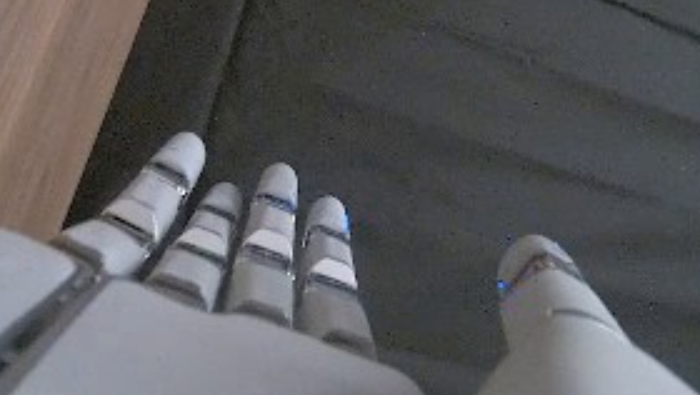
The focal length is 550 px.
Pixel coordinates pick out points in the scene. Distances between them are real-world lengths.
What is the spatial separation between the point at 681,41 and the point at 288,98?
425mm

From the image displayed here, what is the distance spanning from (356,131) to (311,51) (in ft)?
0.271

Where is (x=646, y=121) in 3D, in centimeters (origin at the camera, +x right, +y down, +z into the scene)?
(30.8, -7.5, 60.7)

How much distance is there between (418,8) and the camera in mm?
549

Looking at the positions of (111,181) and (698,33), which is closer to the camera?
(111,181)

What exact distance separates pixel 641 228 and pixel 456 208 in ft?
0.672

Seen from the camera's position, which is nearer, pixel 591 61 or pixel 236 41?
pixel 236 41

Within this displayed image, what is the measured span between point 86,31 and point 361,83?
0.258 metres

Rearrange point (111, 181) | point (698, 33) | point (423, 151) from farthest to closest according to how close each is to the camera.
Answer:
1. point (698, 33)
2. point (423, 151)
3. point (111, 181)

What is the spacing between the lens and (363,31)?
537mm

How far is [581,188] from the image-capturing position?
1.938ft

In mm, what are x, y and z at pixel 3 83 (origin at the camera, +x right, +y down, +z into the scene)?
(-181, -55, 275)

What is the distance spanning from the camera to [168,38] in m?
0.494

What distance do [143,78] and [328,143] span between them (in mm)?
179

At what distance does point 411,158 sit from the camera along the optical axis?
0.549m

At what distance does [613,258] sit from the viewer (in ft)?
1.970

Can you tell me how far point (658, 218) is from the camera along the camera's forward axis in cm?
61.2

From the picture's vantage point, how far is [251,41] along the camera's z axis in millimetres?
512

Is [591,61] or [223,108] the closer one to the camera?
[223,108]

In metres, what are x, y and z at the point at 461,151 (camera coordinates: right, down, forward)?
(0.108, -0.043, 0.560)

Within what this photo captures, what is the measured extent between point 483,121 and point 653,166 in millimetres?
194

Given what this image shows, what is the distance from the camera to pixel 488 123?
0.567m

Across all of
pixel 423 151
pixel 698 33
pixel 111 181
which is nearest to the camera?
pixel 111 181
